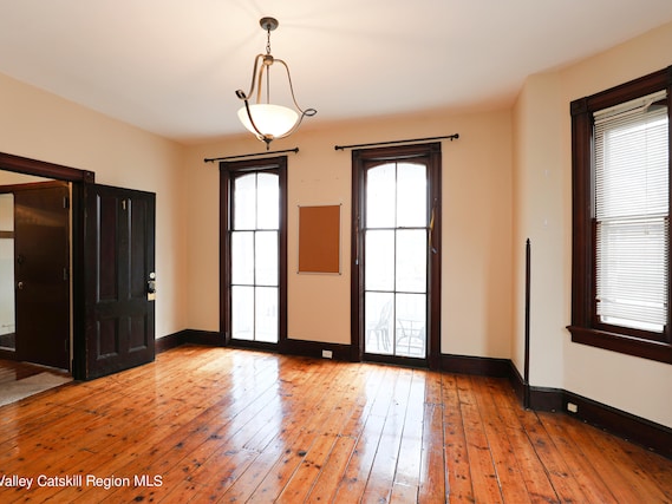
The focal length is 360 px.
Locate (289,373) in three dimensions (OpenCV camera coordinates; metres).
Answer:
(-0.52, 1.35, 4.02)

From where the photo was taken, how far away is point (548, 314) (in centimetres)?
321

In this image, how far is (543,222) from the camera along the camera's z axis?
3.22m

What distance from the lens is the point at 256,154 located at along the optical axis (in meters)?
4.80

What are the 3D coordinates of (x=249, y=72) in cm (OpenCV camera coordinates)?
(-74, -154, 309)

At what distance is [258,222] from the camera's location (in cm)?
493

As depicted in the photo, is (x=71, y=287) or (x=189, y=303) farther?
(x=189, y=303)

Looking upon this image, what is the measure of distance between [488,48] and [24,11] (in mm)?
3160

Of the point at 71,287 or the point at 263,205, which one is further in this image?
the point at 263,205

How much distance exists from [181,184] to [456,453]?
4643 millimetres

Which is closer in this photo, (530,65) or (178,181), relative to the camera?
(530,65)

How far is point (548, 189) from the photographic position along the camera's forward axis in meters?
3.21

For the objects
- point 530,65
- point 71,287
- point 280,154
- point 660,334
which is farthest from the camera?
point 280,154

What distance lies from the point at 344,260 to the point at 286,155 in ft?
5.10

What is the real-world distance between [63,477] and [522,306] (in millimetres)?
3752

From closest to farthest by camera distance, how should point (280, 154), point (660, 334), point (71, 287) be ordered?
point (660, 334), point (71, 287), point (280, 154)

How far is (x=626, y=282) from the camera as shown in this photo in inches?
110

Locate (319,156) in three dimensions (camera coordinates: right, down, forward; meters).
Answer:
(-0.21, -1.20, 4.57)

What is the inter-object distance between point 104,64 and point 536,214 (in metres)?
3.84

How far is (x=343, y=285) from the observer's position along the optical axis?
14.7 ft

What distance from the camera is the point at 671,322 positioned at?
8.26 feet

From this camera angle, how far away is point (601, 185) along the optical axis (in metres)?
2.95

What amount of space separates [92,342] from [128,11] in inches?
123
